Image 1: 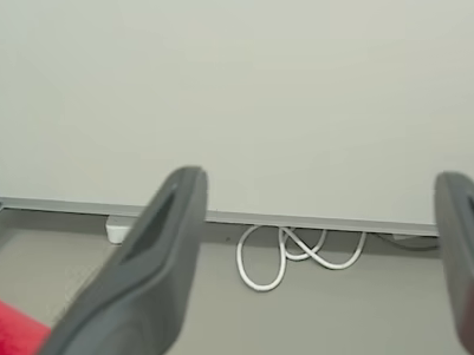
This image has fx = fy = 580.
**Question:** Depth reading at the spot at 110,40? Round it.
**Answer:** About 79 centimeters

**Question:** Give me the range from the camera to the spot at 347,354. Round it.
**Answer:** About 74 centimeters

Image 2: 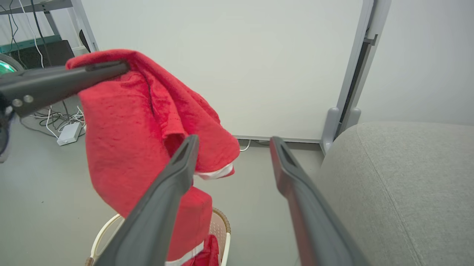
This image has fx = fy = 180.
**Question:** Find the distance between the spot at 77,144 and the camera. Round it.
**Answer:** About 100 centimeters

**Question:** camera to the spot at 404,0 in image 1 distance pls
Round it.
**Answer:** About 64 centimeters

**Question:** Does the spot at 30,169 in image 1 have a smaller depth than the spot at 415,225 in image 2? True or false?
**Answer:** False

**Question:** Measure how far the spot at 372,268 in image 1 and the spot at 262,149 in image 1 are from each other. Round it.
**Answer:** About 25 centimeters

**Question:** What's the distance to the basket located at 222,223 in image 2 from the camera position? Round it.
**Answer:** About 44 centimeters

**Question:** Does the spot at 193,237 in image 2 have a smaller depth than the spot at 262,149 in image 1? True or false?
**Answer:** True

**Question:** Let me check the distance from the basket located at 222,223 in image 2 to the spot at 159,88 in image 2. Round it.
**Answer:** About 40 centimeters

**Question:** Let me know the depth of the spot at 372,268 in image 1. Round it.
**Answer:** About 86 centimeters

